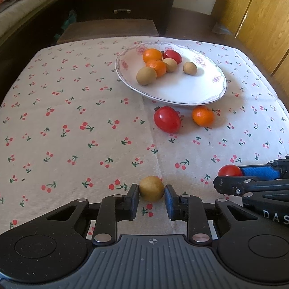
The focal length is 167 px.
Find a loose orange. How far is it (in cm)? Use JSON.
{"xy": [202, 115], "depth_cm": 21.0}
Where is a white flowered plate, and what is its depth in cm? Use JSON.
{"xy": [189, 93], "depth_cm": 25.0}
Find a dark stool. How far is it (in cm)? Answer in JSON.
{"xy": [108, 30], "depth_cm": 34.9}
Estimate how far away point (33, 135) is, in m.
0.18
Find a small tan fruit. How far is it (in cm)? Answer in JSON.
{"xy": [151, 189], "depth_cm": 14.5}
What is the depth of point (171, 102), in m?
0.20
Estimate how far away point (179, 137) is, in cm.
21.5
